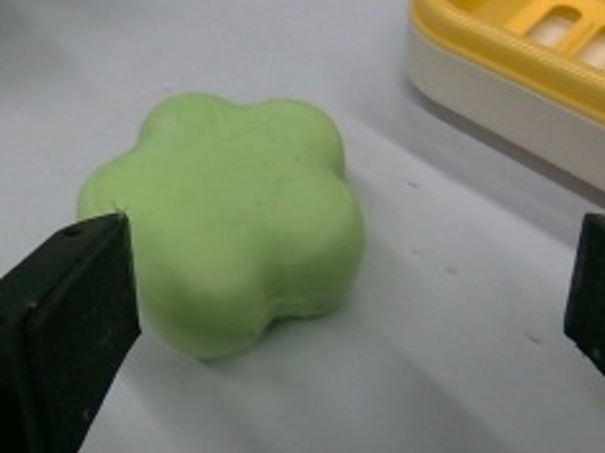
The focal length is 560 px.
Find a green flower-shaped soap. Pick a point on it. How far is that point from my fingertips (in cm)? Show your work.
Where the fingertips would meet: pixel (347, 256), depth ≈ 11.2 cm
Green flower-shaped soap: pixel (225, 186), depth ≈ 11.8 cm
Forward = object depth - fingertip depth = 11.8 - 11.2 = 0.6 cm
Right of the fingertips ≈ -2.5 cm
Down from the fingertips ≈ -1.4 cm
Total distance = sqrt(forward^2 + right^2 + down^2) = sqrt(0.6^2 + (-2.5)^2 + (-1.4)^2) = 2.9 cm
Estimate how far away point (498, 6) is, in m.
0.182
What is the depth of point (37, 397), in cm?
6.4
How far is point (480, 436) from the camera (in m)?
0.120
